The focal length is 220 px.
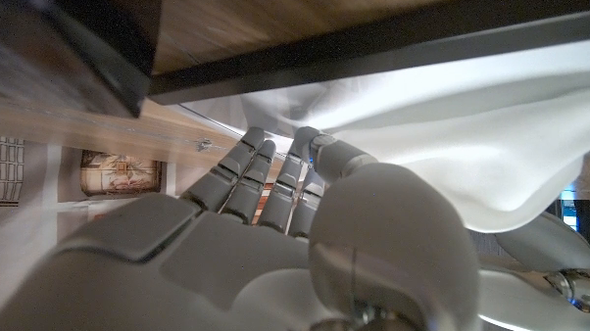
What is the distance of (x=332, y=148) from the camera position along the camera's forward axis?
0.10 metres

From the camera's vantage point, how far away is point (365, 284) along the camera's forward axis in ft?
0.15

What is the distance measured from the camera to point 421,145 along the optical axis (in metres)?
0.12

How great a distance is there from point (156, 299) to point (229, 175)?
6.9cm

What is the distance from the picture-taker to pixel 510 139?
0.10 m

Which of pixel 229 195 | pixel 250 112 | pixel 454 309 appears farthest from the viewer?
pixel 250 112

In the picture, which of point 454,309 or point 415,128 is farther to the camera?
point 415,128

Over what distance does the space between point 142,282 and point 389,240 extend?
0.06 meters

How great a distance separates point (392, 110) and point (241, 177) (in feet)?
0.29

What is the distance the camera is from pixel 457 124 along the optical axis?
0.11m

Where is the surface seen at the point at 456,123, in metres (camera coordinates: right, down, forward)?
(0.081, -0.019, 0.110)

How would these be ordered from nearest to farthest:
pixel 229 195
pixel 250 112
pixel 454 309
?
1. pixel 454 309
2. pixel 229 195
3. pixel 250 112

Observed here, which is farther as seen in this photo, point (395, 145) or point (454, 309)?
point (395, 145)

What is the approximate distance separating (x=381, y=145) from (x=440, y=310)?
9.7 centimetres

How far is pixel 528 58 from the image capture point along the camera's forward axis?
7.2cm

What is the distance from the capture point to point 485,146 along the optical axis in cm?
11.1

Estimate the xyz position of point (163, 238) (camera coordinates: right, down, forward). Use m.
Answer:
(-0.037, 0.019, 0.061)

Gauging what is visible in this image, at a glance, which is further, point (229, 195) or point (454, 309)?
point (229, 195)

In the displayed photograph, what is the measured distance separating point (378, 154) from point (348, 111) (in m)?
0.03

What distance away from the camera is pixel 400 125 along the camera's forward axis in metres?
0.12

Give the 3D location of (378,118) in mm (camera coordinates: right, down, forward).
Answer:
(46, -23, 119)

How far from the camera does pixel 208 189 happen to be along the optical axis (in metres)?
0.10
